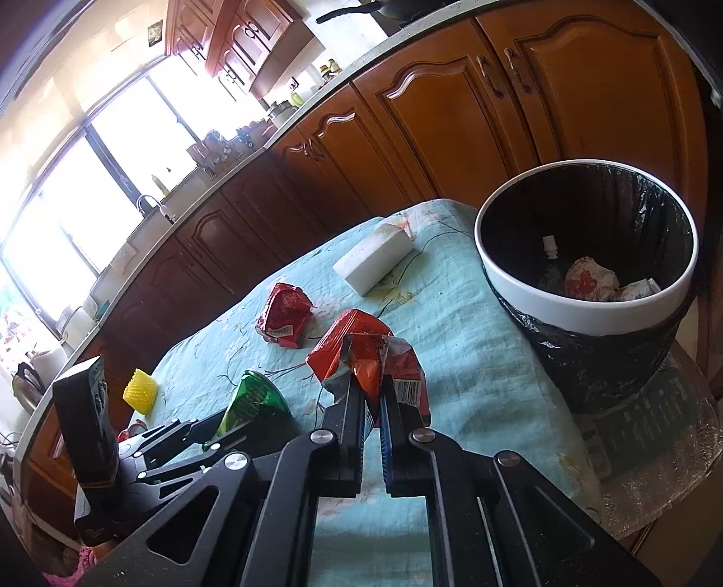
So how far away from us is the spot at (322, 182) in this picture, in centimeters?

124.9 centimeters.

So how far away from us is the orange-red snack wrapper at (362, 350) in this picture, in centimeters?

11.4 centimeters.

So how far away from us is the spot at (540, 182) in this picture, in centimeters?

22.8 centimeters.

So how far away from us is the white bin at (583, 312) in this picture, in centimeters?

11.9 centimeters.

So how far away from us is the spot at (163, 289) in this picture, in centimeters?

120.5 centimeters.

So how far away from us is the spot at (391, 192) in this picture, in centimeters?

99.9 centimeters.

